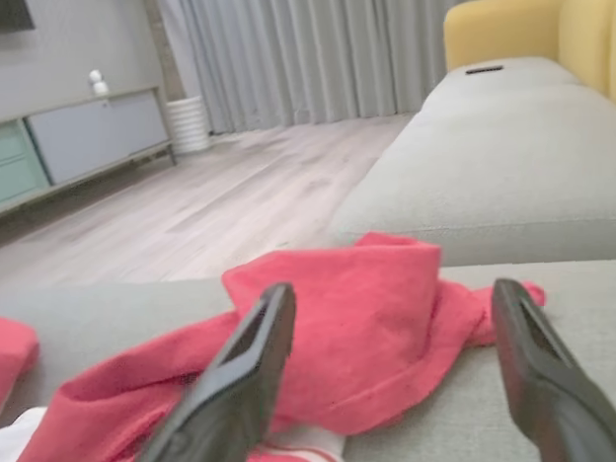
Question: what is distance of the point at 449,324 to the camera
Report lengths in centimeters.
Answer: ~27.7 centimeters

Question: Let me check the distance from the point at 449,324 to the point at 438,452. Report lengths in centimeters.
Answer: ~7.8 centimeters

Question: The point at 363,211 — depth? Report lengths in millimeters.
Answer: ~698 millimeters

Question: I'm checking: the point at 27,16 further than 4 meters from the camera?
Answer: no

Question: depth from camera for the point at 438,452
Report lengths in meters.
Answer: ~0.223 meters

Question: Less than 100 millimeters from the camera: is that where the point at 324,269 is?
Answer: no

